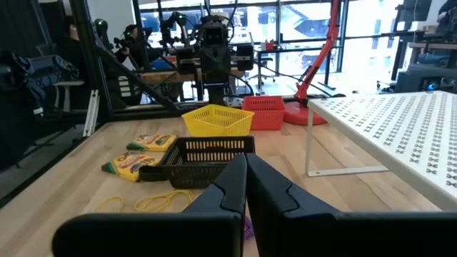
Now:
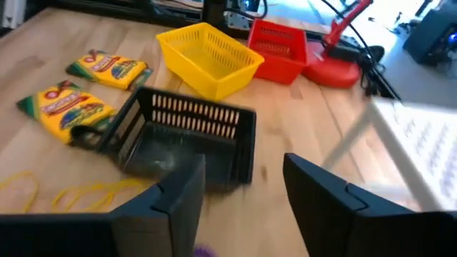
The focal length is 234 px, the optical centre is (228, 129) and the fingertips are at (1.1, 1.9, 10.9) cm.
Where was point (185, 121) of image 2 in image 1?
[209, 155]
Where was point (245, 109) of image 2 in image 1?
[247, 136]
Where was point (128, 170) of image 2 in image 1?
[178, 184]
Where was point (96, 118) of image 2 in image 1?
[152, 164]
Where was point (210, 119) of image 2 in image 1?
[225, 149]
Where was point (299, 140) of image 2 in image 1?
[291, 154]
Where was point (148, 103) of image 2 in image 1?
[184, 148]
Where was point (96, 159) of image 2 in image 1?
[155, 185]
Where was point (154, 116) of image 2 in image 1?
[188, 157]
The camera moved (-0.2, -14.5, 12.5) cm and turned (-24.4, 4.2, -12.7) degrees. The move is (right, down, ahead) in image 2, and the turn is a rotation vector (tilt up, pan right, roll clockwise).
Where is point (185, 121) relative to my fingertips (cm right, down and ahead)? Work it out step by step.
Match in image 1: (209, 155)
Lens distortion: small
Without the rotation = (209, 155) rotated by (24.4, -4.2, 12.7) degrees = (196, 46)
Shift in y = 46 − 121 = -75 px
Pixels from centre = 46 − 129 = -83 px
Depth = (focal length × move down − pixels from centre × move ahead) ÷ shift = (234 × (-14.5) − (-83) × 12.5) ÷ (-75) = (-3393 − (-1037.5)) ÷ (-75) = -2355.5 ÷ (-75) = 31.4 cm
Right of the camera = (x − centre x) × depth ÷ focal length = (185 − 228) × 31.4 ÷ 234 = -5.8 cm
Down from the camera = (y − centre y) × depth ÷ focal length = (121 − 129) × 31.4 ÷ 234 = -1.1 cm
From the fingertips = (right, down, depth) − fingertips = (-5.8, -1.1, 31.4) − (1.1, 1.9, 10.9) = (-6.9, -3.0, 20.5) cm
Would the fingertips close on that exact spot? no
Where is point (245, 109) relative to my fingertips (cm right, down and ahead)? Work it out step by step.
Match in image 1: (247, 136)
Lens distortion: small
Without the rotation = (247, 136) rotated by (24.4, -4.2, 12.7) degrees = (240, 35)
Shift in y = 35 − 109 = -74 px
Pixels from centre = 35 − 129 = -94 px
Depth = (focal length × move down − pixels from centre × move ahead) ÷ shift = (234 × (-14.5) − (-94) × 12.5) ÷ (-74) = (-3393 − (-1175)) ÷ (-74) = -2218 ÷ (-74) = 30.0 cm
Right of the camera = (x − centre x) × depth ÷ focal length = (245 − 228) × 30.0 ÷ 234 = 2.2 cm
Down from the camera = (y − centre y) × depth ÷ focal length = (109 − 129) × 30.0 ÷ 234 = -2.6 cm
From the fingertips = (right, down, depth) − fingertips = (2.2, -2.6, 30.0) − (1.1, 1.9, 10.9) = (1.1, -4.5, 19.1) cm
Would the fingertips close on that exact spot? no
